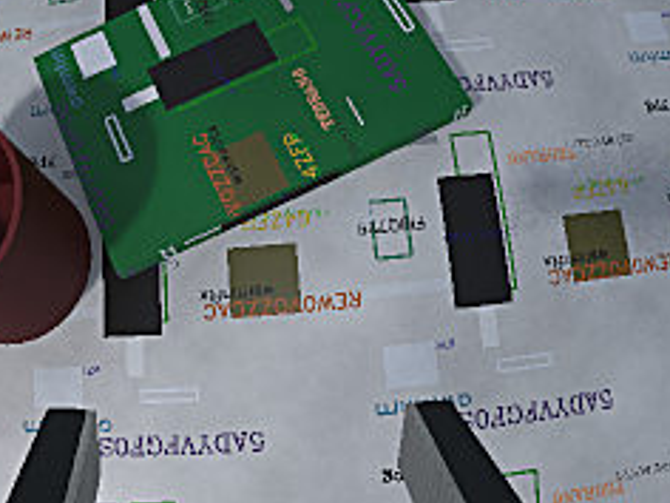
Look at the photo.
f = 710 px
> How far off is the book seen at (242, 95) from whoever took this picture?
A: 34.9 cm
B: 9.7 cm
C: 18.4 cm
A: 34.9 cm
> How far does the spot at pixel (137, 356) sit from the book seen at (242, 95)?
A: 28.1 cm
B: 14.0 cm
B: 14.0 cm
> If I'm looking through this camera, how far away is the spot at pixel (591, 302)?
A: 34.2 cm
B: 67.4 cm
A: 34.2 cm
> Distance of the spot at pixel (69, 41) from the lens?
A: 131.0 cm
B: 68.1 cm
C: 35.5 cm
C: 35.5 cm
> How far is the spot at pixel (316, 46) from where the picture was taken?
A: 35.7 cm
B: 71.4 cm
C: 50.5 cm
A: 35.7 cm
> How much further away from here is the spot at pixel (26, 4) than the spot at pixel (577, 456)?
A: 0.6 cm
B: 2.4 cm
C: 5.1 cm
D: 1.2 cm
C: 5.1 cm
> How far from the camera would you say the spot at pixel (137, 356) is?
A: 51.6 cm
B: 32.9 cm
B: 32.9 cm
